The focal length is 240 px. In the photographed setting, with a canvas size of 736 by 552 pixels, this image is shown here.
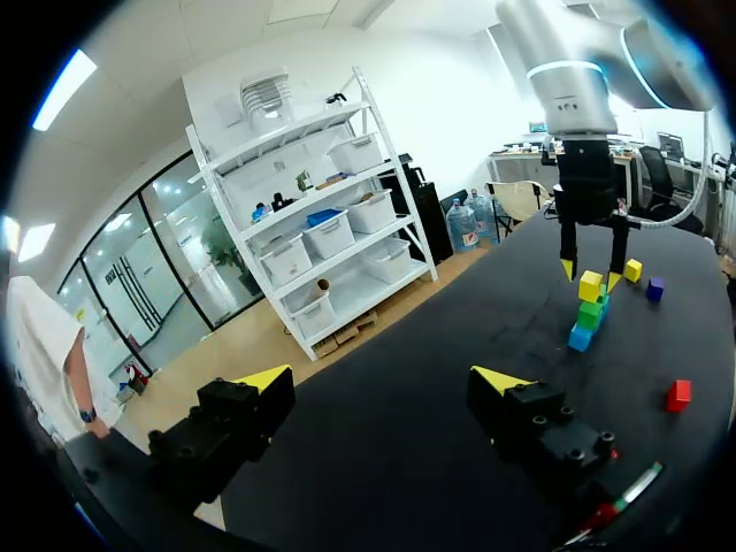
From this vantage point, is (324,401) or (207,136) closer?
(324,401)

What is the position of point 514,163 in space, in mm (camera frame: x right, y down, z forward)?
(1609, -1397, 2314)

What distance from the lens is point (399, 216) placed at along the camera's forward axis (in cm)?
167.6

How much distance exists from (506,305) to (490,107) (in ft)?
9.396

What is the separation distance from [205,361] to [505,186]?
10.202 feet

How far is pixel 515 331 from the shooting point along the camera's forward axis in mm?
335

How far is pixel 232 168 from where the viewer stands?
1.336 metres

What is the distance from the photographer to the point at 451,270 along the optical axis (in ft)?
6.190

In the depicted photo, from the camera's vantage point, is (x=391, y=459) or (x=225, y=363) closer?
(x=391, y=459)

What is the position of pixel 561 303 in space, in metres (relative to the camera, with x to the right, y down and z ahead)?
(0.319, 0.038, 0.335)

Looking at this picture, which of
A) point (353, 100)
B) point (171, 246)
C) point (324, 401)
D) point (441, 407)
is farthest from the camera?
point (171, 246)

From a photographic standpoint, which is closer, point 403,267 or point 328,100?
point 328,100

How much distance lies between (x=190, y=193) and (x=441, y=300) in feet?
9.506

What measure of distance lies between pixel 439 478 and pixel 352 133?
2061mm

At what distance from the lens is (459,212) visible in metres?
1.953

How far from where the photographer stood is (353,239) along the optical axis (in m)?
1.514

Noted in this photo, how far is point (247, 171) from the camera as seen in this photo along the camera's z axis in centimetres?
142.6

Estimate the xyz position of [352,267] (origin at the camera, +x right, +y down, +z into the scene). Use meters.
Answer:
(-0.227, -0.116, 2.028)

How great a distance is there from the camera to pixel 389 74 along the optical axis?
5.404ft

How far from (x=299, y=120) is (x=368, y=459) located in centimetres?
156.5

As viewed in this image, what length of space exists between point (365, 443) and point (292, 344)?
1675mm

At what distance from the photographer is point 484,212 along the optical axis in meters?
1.898

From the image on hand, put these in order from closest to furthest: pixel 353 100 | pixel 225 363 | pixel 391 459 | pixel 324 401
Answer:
pixel 391 459 < pixel 324 401 < pixel 353 100 < pixel 225 363
